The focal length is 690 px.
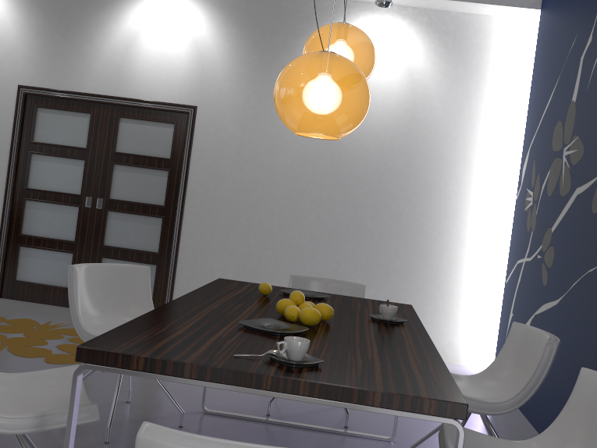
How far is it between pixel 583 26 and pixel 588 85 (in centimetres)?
54

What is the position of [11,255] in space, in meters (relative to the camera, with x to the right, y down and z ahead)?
(-2.77, 0.30, 6.71)

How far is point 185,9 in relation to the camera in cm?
650

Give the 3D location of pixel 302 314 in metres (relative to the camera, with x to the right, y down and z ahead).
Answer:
(0.02, 0.37, 2.79)

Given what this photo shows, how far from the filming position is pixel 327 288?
4589 millimetres

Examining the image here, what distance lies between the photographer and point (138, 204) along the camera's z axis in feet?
21.6

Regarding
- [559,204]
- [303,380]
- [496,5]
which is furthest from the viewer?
[496,5]

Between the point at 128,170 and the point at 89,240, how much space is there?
2.52 ft

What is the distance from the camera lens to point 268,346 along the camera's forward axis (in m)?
2.34

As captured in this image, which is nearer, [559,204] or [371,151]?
[559,204]

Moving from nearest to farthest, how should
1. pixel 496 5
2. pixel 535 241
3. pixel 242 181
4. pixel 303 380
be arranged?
pixel 303 380 < pixel 535 241 < pixel 496 5 < pixel 242 181

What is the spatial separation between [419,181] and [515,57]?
142 cm

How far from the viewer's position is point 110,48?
6.57 metres

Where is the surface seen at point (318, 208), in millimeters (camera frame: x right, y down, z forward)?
(189, -149, 6422)

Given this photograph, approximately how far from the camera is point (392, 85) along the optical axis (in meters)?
6.34

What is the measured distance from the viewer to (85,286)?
372 centimetres

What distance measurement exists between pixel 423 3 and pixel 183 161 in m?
2.63

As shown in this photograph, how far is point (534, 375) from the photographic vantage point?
3.16 metres

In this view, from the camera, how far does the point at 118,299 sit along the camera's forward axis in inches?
153

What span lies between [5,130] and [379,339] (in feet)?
17.1

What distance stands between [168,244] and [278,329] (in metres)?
4.14

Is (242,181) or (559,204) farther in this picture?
(242,181)

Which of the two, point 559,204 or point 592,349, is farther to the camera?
point 559,204
